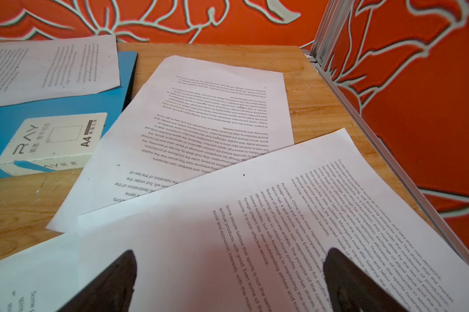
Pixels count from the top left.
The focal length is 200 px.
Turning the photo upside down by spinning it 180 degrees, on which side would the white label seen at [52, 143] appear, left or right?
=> Right
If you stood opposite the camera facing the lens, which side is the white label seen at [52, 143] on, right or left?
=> Right
